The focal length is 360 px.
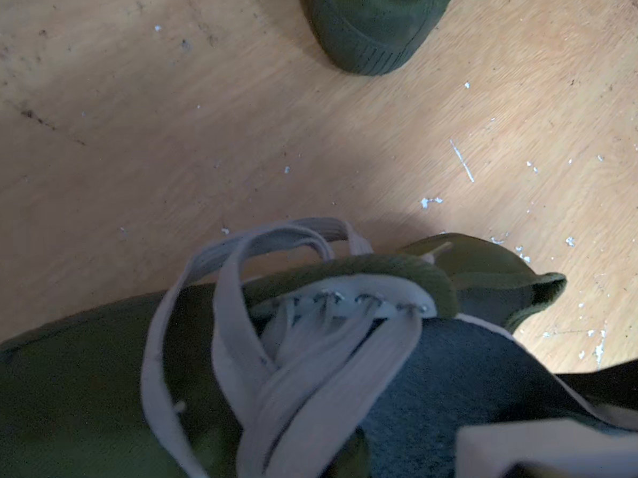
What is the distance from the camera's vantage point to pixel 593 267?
285 mm

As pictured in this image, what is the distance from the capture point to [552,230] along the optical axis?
27.2cm

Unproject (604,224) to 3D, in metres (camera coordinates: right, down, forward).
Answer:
(0.239, -0.011, 0.293)

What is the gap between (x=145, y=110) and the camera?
0.183 metres

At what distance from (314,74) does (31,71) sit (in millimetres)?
137

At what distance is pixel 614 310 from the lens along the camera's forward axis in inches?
11.47

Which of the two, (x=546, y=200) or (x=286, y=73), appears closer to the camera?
(x=286, y=73)

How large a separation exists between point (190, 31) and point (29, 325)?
0.502 feet

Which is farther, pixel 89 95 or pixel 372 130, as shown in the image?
pixel 372 130

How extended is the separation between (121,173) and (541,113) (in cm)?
29.1

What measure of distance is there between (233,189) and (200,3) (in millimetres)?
93

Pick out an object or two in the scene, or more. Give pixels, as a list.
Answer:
- olive shoe (56, 428)

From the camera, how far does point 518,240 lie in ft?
0.852

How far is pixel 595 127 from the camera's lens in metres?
0.296

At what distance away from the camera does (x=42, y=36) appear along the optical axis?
171 mm

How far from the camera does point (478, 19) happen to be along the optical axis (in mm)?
259

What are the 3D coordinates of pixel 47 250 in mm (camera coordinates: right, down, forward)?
(-122, 5, 165)

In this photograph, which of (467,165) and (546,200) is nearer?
(467,165)
